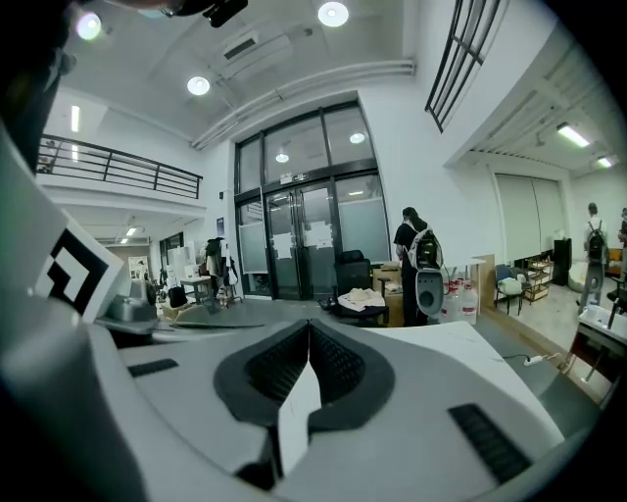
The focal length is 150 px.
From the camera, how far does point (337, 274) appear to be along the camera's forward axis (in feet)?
6.73

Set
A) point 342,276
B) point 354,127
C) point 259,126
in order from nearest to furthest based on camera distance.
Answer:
1. point 342,276
2. point 354,127
3. point 259,126

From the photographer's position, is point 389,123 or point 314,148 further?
point 314,148

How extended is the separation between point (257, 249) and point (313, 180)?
203.1 centimetres

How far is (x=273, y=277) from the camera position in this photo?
325.4 centimetres

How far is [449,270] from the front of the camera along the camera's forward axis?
65.95 inches

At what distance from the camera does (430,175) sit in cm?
196.5

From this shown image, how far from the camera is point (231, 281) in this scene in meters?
2.92

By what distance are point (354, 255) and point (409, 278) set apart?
83.0 cm

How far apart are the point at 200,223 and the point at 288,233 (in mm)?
2833

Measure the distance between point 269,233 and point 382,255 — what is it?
2401 millimetres

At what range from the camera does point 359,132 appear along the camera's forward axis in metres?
2.57

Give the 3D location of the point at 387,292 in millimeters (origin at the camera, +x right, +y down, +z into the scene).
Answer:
(968, 563, 1739)

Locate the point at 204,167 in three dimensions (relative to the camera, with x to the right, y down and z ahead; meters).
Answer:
(-3.314, -2.514, 3.623)

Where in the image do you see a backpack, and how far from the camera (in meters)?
(416, 260), 1.352 meters

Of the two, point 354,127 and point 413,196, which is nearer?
point 413,196

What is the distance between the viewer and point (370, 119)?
2.20 metres

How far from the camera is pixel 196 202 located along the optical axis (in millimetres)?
3421
